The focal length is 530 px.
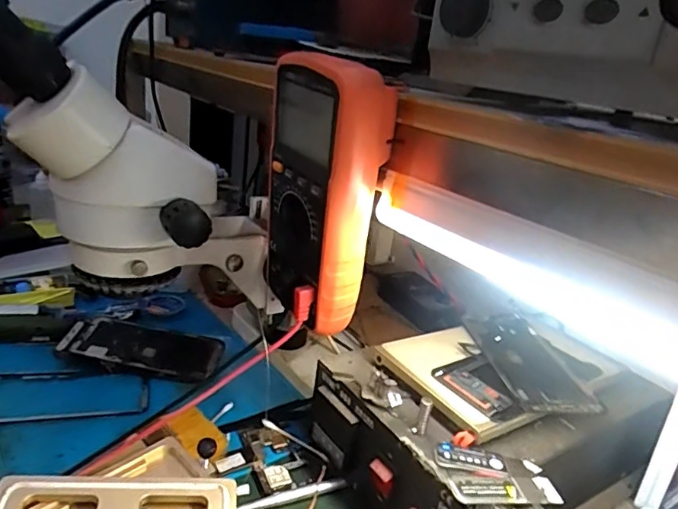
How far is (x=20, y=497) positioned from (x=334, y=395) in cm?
21.7

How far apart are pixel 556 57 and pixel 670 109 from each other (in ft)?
0.20

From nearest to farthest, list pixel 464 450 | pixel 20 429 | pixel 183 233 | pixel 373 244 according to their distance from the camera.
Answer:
pixel 464 450 < pixel 183 233 < pixel 20 429 < pixel 373 244

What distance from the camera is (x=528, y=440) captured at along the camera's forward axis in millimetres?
364

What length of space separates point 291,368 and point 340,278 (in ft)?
0.69

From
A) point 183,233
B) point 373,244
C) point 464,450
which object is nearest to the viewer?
point 464,450

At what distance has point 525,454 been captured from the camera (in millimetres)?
350

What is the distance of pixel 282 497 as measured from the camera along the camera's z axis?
394 millimetres

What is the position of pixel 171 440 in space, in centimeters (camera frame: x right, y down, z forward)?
(-13.1, 14.5, 41.1)

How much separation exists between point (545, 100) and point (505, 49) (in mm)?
39

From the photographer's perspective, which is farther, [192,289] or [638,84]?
[192,289]

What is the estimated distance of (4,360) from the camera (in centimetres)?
51.1

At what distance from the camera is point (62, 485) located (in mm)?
349

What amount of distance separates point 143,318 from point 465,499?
0.43m

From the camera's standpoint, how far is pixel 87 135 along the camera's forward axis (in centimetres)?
35.4

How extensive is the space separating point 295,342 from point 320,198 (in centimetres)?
27.3

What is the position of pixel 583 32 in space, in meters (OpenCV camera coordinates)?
(0.113, -0.103, 0.243)

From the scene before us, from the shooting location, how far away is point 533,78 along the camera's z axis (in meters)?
0.26

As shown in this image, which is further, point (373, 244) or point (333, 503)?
point (373, 244)

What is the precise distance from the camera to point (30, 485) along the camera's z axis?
0.34 m

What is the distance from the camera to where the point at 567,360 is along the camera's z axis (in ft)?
1.44

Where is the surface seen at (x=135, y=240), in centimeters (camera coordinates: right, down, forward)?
(-15.4, -1.1, 39.8)

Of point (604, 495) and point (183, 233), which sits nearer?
point (183, 233)
